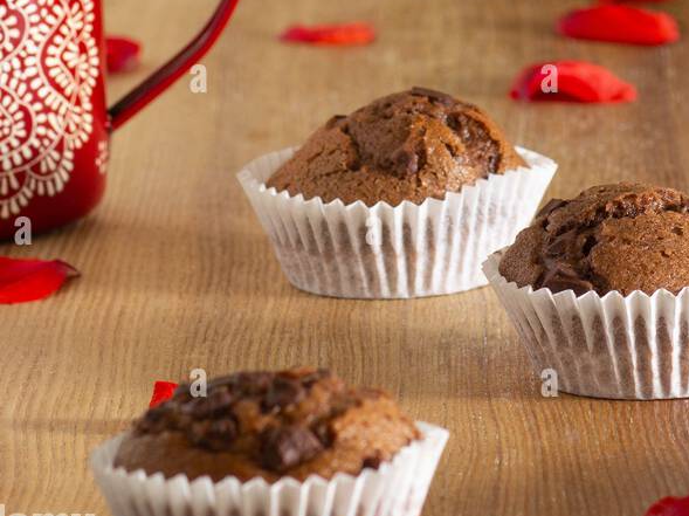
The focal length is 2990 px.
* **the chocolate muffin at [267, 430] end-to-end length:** 54 millimeters
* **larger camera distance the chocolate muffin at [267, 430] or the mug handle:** the mug handle
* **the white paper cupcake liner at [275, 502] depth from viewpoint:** 543 millimeters
